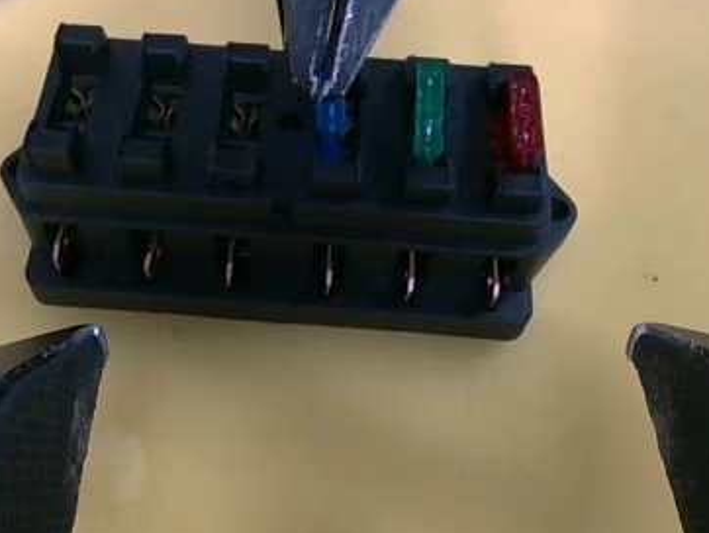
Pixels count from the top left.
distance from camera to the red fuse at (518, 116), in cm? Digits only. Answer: 13.0
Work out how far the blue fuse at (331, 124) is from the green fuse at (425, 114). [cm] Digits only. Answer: 1.6
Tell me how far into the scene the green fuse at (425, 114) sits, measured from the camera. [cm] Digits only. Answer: 12.7
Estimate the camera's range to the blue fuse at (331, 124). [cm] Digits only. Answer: 12.5
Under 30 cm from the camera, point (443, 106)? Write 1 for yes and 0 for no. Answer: 1
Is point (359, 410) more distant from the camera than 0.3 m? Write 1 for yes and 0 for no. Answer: 0
